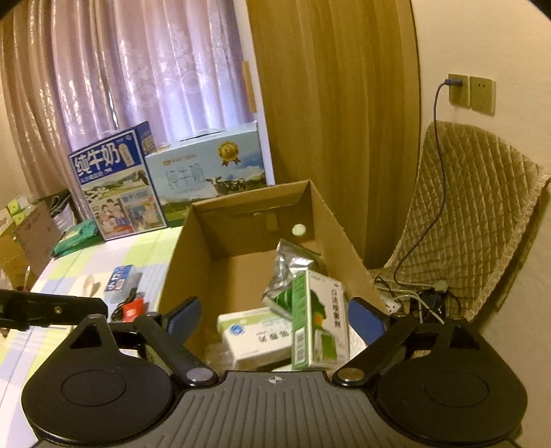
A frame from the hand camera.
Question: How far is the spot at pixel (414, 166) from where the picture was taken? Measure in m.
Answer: 0.77 metres

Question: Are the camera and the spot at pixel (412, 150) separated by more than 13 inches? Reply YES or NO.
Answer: YES

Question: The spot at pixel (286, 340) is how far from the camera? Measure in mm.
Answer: 283 millimetres

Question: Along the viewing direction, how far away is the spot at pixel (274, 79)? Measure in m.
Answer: 0.59 metres

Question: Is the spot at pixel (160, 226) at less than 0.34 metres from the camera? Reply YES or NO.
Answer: NO

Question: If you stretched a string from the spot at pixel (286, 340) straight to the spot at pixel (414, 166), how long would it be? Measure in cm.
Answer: 77 centimetres

